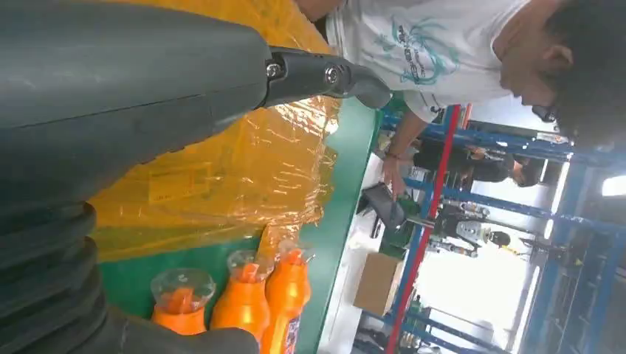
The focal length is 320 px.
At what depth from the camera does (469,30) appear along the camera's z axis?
58.7 cm

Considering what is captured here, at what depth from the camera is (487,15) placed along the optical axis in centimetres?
55.8

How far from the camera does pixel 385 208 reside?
102.9 cm

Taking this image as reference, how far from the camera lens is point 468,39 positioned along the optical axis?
599 millimetres
